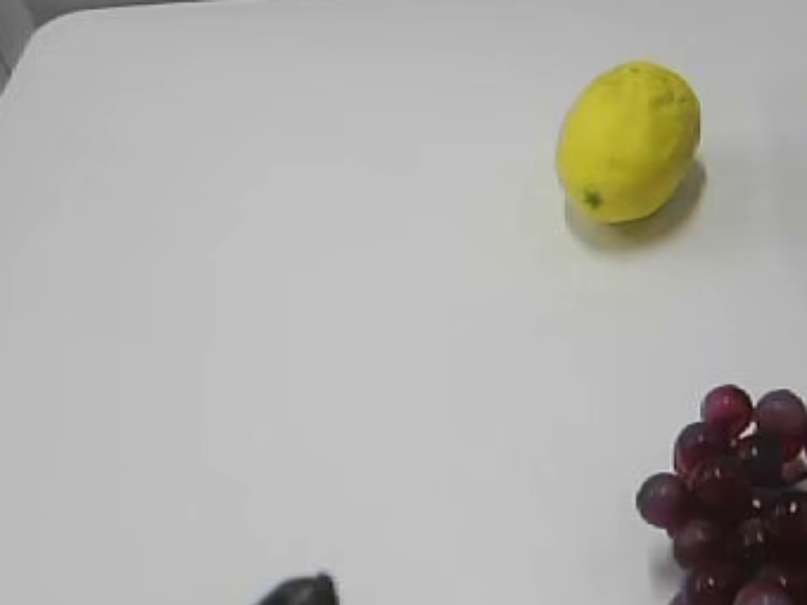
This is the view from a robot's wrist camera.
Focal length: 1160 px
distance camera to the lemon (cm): 46.0
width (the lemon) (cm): 5.6
